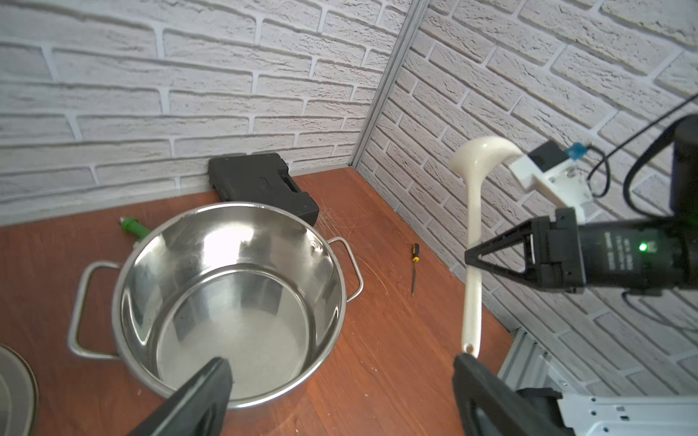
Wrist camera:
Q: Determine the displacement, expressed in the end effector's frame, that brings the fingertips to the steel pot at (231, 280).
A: left: 8.1 in, down: 7.8 in, forward: 11.5 in
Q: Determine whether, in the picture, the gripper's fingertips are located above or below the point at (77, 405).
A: above
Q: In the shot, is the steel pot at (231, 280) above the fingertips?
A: yes
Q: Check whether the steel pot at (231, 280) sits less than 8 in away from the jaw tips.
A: no
